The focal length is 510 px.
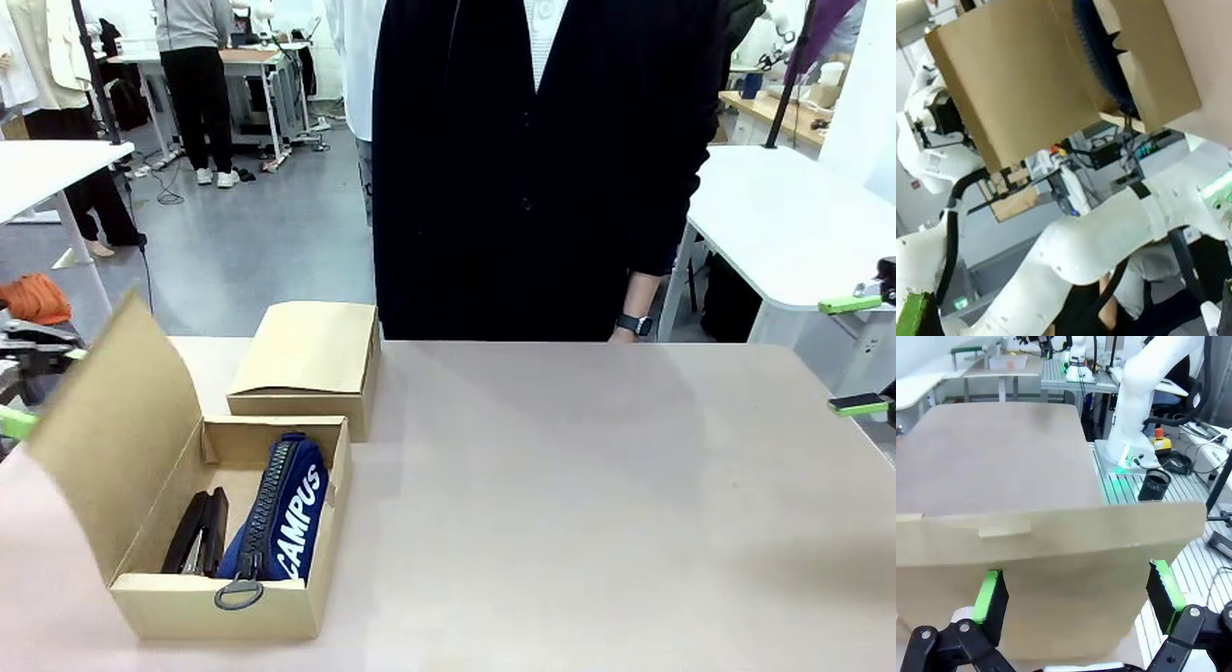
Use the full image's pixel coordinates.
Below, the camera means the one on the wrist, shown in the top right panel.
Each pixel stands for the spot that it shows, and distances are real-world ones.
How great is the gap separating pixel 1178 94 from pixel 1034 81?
25.0 centimetres

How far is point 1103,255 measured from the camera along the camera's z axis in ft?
2.849

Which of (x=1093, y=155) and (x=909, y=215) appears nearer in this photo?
(x=1093, y=155)

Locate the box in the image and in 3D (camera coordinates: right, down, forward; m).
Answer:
(1140, 35), at (0.093, -0.160, 0.598)

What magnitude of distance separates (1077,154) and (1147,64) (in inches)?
74.35

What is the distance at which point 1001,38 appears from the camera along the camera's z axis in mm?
759

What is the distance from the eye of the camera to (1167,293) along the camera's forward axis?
3041mm

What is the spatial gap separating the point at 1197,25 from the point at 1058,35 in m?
0.283

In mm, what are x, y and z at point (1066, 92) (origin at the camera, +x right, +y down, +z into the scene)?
(5, -119, 802)

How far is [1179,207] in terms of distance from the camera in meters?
0.920

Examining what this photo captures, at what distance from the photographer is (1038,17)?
770 mm

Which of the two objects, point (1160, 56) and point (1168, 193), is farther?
point (1168, 193)

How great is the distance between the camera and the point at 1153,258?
2917 mm

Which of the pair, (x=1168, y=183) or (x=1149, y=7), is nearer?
(x=1149, y=7)

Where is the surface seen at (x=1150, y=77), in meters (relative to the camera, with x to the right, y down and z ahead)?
(0.106, -0.111, 0.611)

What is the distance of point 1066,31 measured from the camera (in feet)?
2.527

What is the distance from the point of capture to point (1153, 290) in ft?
9.942

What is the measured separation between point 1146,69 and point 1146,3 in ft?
0.265
